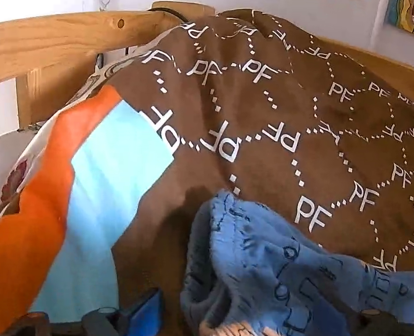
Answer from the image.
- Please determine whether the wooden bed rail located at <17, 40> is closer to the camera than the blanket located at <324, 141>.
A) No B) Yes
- B) Yes
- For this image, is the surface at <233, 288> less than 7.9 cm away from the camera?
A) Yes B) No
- B) No
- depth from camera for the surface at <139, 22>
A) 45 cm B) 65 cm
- A) 45 cm
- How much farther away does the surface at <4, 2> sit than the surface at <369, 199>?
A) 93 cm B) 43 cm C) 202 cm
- B) 43 cm
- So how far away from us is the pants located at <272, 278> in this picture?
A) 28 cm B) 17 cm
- B) 17 cm
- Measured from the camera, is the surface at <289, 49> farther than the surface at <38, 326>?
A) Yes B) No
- A) Yes
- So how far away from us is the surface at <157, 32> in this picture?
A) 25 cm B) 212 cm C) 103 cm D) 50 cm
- D) 50 cm
